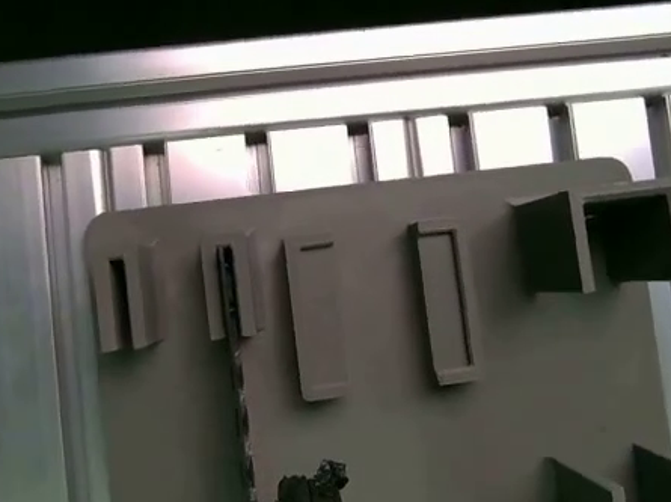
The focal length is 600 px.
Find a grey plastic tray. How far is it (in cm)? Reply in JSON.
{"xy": [447, 330], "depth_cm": 21.1}
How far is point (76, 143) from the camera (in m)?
0.23
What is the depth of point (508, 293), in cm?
22.2
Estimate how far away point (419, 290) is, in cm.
21.7
